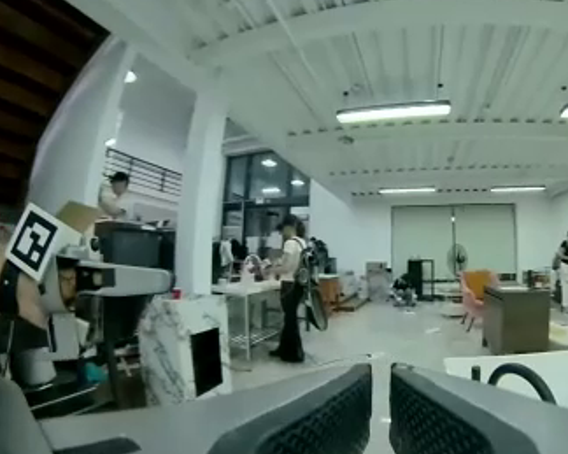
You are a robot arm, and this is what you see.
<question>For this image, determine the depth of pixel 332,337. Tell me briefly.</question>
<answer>From the viewpoint of this photo, pixel 332,337 is 347cm away.</answer>
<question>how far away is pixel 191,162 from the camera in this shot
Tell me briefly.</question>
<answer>The distance between the lens and pixel 191,162 is 254cm.</answer>
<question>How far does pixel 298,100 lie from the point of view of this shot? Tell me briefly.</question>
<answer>Pixel 298,100 appears at a camera distance of 305cm.</answer>
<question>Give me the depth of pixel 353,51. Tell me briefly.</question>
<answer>The z-distance from the camera to pixel 353,51 is 211cm.</answer>
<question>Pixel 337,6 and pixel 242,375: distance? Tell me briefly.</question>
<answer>The straight-line distance between pixel 337,6 and pixel 242,375 is 321cm.</answer>
